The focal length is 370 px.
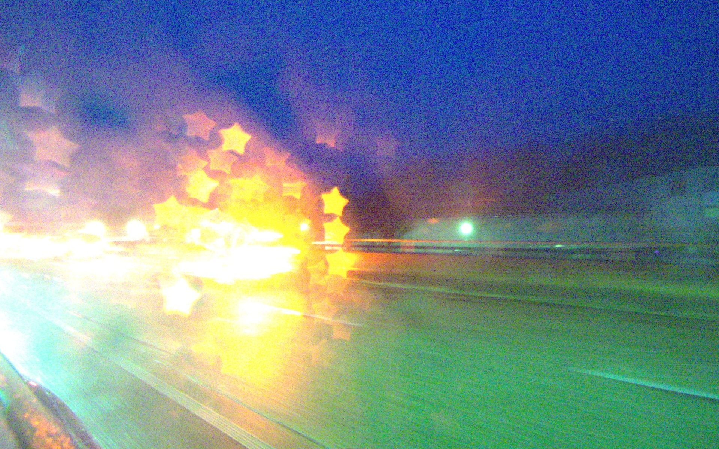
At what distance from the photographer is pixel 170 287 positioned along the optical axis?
399 inches

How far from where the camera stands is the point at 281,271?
9120 mm

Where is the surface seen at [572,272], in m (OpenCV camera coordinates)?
(4.05, 0.88, 6.92)

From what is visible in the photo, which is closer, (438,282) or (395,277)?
(438,282)

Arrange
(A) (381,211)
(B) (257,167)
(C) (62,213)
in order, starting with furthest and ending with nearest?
(C) (62,213) > (A) (381,211) > (B) (257,167)

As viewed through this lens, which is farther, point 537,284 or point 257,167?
point 257,167

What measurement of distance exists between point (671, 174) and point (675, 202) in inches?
153

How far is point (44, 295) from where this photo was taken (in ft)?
30.0

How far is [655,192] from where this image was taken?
56452 millimetres

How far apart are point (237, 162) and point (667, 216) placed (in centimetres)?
6163

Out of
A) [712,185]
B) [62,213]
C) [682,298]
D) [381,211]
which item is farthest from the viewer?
[62,213]

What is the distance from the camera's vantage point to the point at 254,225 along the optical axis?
65716 millimetres

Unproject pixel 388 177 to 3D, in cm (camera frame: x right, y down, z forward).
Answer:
(389, -503, 4250)

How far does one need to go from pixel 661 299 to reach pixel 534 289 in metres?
1.91

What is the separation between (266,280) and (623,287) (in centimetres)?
721

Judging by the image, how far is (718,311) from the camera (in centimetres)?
558

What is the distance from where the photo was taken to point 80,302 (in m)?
8.18

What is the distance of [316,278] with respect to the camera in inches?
435

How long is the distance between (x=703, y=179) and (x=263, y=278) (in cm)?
6028

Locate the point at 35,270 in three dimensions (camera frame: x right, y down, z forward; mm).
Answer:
(-13317, 1932, 15595)

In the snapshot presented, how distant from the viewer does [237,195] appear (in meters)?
71.5

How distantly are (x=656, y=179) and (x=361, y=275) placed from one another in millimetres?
64852

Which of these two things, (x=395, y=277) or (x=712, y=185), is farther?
(x=712, y=185)
